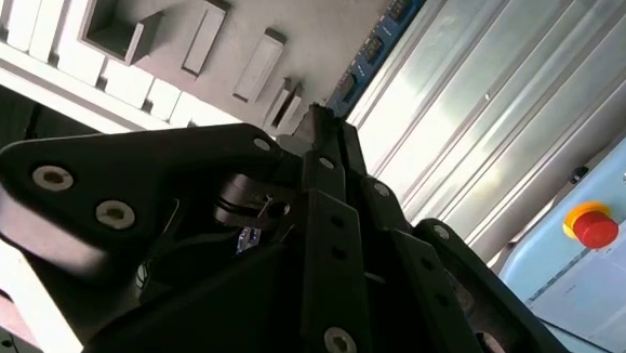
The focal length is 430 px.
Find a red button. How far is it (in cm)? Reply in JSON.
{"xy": [596, 231], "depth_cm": 32.7}
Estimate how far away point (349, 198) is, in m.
0.129
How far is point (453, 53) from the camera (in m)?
0.325
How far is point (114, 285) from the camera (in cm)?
7.4
